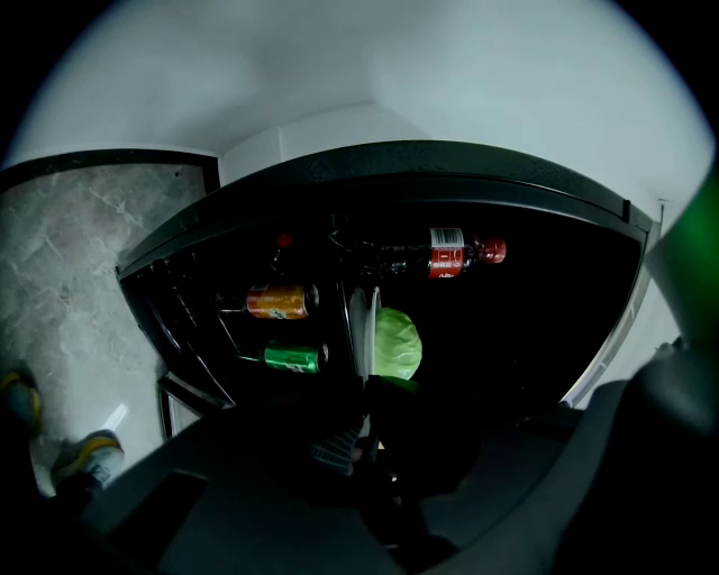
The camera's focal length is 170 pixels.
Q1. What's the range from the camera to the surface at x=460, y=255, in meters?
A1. 0.13

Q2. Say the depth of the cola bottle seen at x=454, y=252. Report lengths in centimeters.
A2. 13

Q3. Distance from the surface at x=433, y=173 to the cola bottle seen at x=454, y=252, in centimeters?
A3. 8

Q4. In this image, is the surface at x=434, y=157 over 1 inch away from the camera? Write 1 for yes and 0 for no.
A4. 1

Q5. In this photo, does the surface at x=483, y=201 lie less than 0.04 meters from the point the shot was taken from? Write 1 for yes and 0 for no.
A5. 0

